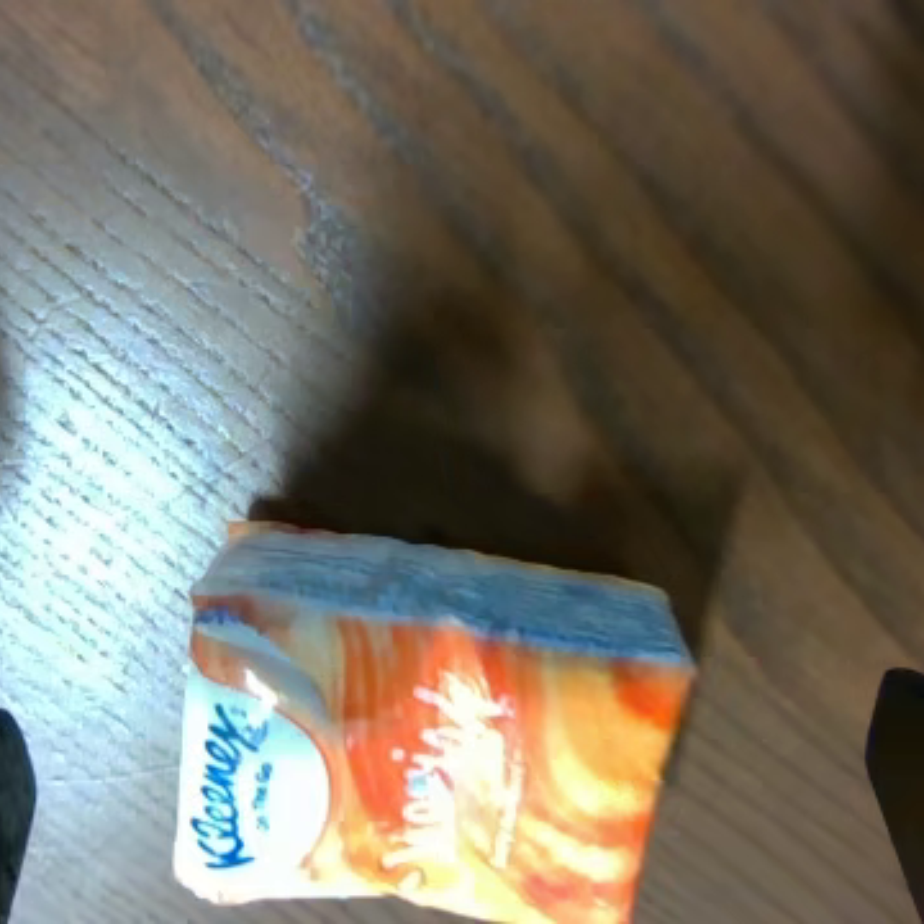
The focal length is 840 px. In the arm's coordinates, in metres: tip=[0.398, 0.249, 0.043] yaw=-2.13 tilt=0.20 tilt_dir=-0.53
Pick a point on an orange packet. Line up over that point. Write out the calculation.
Orange packet: pixel (437, 694)
Going straight down, the gripper lands at: (426, 675)
Gap right in the picture ≈ 0.001 m
Gap up in the picture ≈ -0.004 m
Picture right, in the arm's axes = (cos(yaw), sin(yaw)) = (cos(-2.13), sin(-2.13)) = (-0.531, -0.848)
Picture up, in the arm's axes = (-sin(yaw), cos(yaw)) = (0.848, -0.531)
Move = gap right × picture right + gap up × picture up = 0.001 × (-0.531, -0.848) + (-0.004) × (0.848, -0.531) = (-0.004, 0.001) m
Target = tip + move = (0.398, 0.249) + (-0.004, 0.001) = (0.394, 0.250) m
Distance to move = √((-0.004)² + 0.001²) = 0.004 m
Lined up before moving (within 0.02 m)? 0.004 < 0.02, so yes
